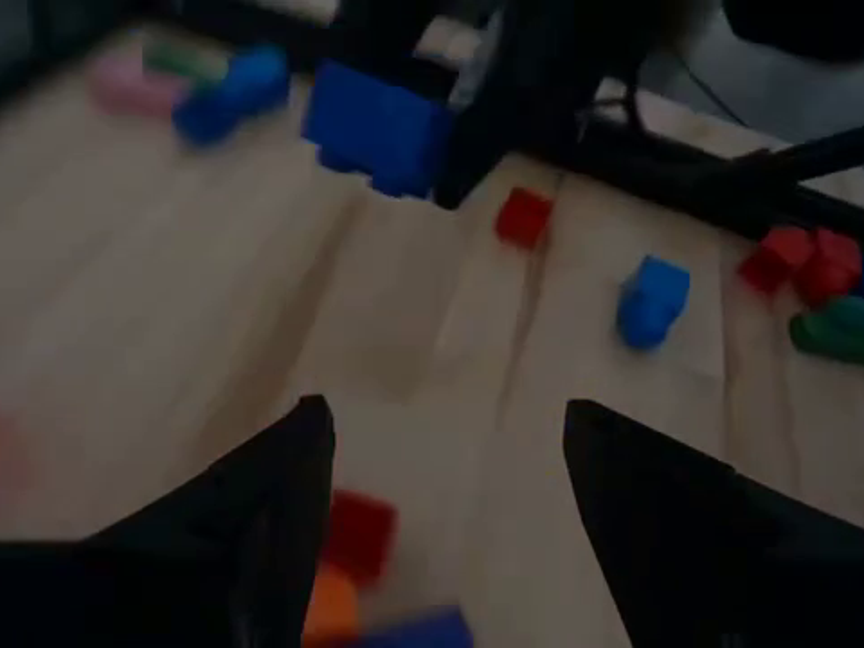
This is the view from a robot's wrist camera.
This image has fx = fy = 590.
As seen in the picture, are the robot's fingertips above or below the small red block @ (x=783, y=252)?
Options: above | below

below

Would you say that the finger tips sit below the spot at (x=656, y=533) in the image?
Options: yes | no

no

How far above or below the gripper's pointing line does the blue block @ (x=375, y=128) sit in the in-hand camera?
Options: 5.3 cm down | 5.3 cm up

5.3 cm up

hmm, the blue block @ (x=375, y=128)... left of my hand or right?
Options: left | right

left

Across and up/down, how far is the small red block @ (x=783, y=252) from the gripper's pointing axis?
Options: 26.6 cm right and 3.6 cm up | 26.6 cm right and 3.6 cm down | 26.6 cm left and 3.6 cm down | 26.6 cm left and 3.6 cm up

26.6 cm right and 3.6 cm down

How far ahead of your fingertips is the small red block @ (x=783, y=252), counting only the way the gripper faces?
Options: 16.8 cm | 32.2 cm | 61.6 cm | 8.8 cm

32.2 cm

